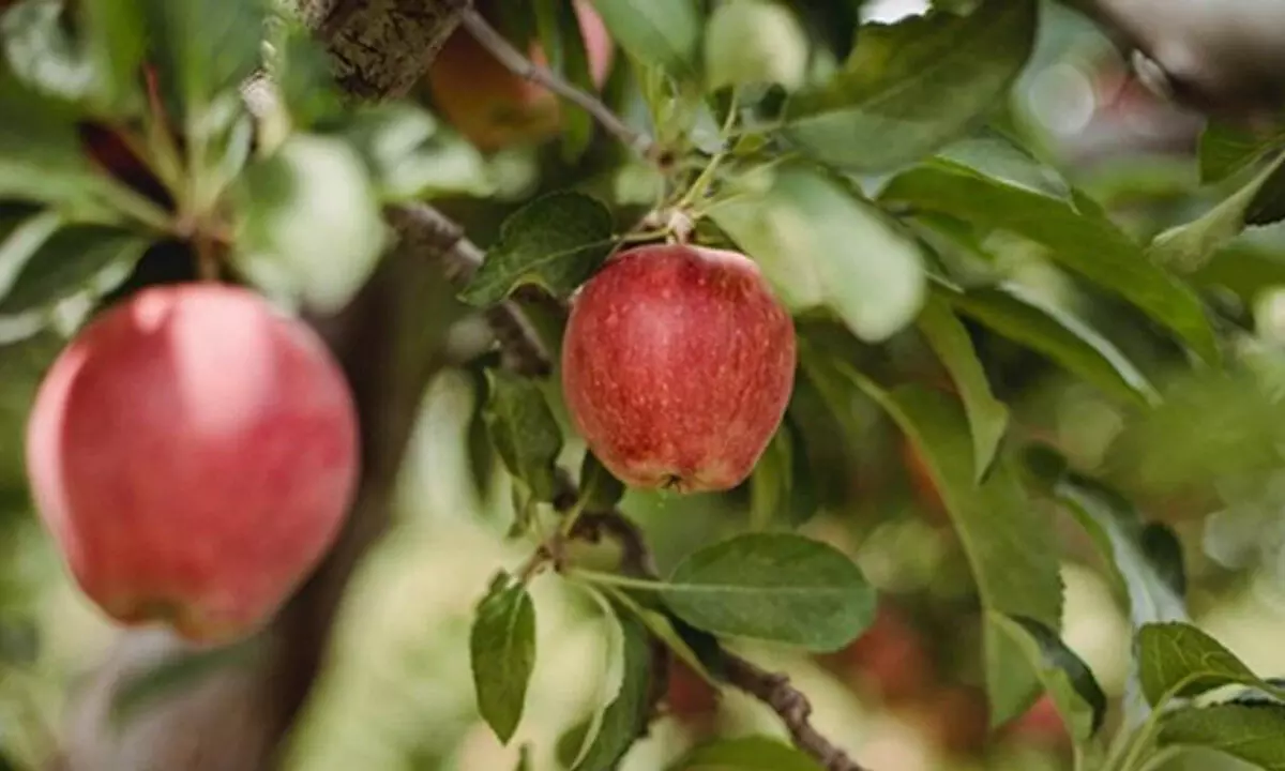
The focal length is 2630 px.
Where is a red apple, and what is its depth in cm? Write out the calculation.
Pixel: (192, 458)
Opposite edges: (184, 636), (201, 284)
Size in pixels = sqrt((201 - 184)**2 + (636 - 284)**2) = 352 px
Real size ~ 9.0 cm
Distance = focal length * real size / size in pixels = 2630 * 9.0 / 352 = 67.2 cm
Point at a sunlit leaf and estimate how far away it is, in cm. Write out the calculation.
Pixel: (983, 528)
Opposite edges: (919, 387), (1032, 693)
Size in pixels = sqrt((1032 - 919)**2 + (693 - 387)**2) = 326 px
Real size ~ 8.1 cm
Distance = focal length * real size / size in pixels = 2630 * 8.1 / 326 = 65.3 cm
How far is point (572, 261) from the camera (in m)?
0.555
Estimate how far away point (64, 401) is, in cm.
66.9
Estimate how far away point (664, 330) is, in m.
0.544
